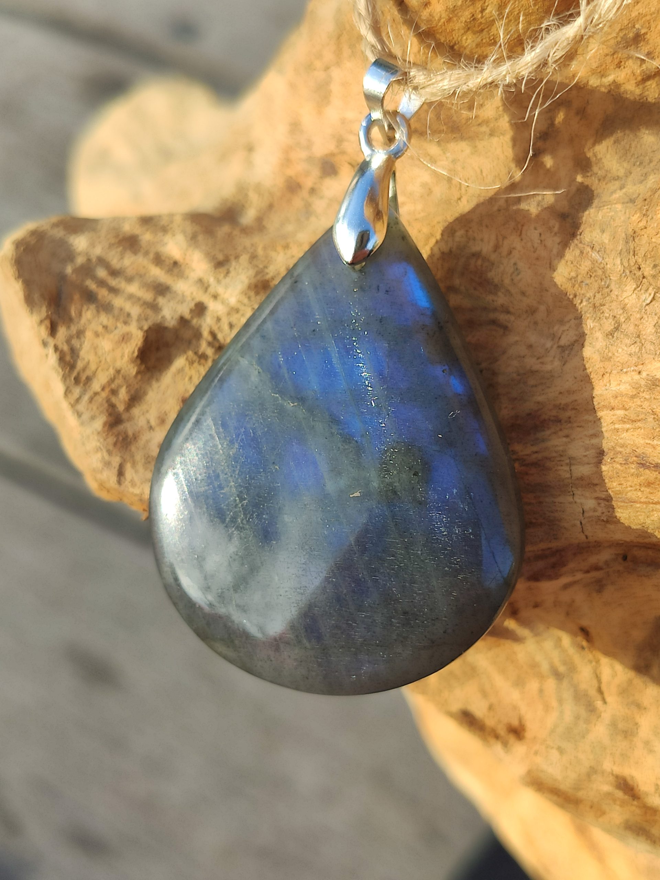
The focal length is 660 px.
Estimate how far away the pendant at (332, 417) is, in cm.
7.1
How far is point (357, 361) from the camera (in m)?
0.066
